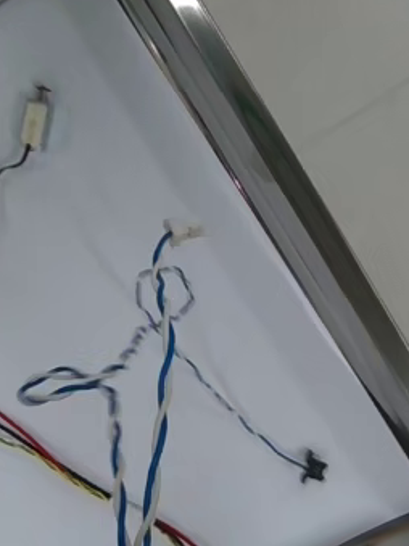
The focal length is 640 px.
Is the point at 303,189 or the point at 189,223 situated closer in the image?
the point at 303,189

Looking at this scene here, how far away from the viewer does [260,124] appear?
0.263 m

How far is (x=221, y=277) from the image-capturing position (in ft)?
0.968

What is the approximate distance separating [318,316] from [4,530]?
0.185 m

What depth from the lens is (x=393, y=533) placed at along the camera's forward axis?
0.988ft

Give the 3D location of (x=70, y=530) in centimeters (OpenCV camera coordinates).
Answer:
(-6.6, 12.7, 30.2)

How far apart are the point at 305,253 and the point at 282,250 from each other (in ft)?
0.040

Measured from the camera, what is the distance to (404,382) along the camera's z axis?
0.275 m

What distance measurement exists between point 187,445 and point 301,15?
0.202 m

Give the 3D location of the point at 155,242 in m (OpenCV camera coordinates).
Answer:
(-0.023, -0.014, 0.293)

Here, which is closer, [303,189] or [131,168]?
[303,189]

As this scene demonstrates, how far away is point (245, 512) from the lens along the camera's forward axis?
0.997ft

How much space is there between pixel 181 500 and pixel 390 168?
182 mm

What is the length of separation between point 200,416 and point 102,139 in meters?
0.136

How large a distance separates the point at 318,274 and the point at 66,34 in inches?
6.08

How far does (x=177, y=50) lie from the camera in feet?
0.905

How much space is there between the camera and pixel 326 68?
29.2 cm

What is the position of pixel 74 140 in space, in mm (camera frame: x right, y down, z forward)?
(-59, -60, 287)

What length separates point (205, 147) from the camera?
0.953ft

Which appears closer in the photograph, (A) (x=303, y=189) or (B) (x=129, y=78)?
(A) (x=303, y=189)

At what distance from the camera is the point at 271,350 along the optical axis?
0.298 meters
